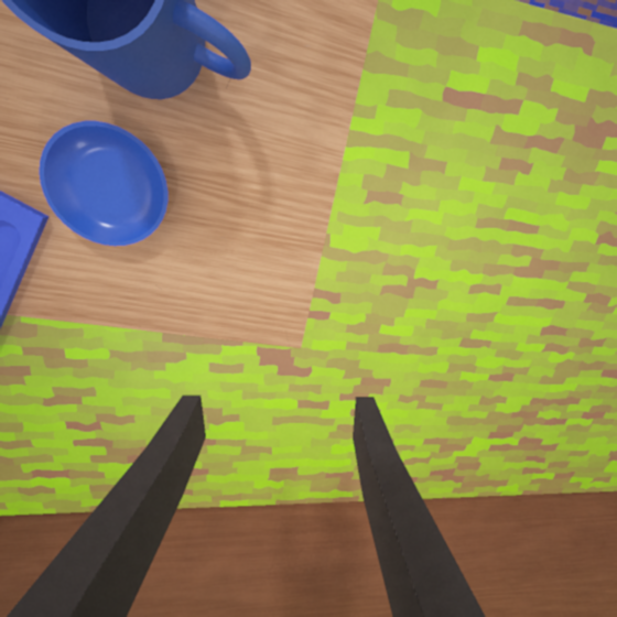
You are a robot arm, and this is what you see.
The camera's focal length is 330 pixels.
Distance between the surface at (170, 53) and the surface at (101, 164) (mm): 108 mm
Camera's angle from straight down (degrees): 24 deg
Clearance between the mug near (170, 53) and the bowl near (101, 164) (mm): 24 mm
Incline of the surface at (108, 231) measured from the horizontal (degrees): 41 deg
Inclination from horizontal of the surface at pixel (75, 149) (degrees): 36 deg
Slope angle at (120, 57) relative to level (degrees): 90 deg
